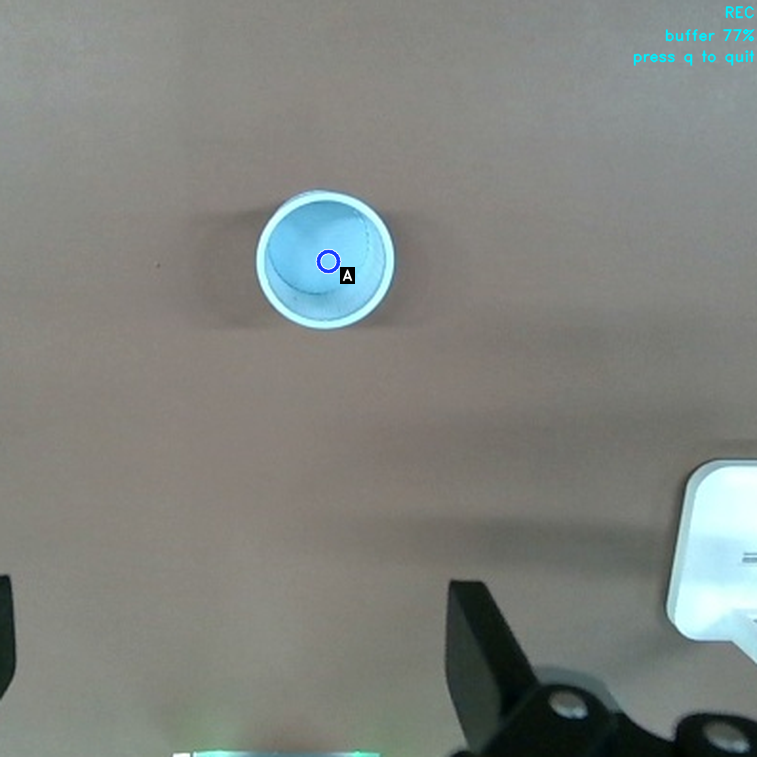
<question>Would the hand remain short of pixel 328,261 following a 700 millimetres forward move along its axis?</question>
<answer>No.</answer>
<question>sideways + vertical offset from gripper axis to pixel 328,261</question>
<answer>Right: 45 millimetres and up: 65 millimetres.</answer>
